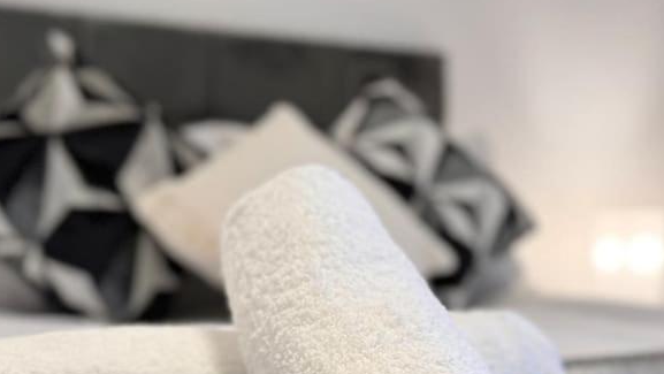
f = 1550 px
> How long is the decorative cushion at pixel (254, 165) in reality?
About 0.43 meters.
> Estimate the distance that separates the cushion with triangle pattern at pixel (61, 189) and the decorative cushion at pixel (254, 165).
About 0.25 meters.
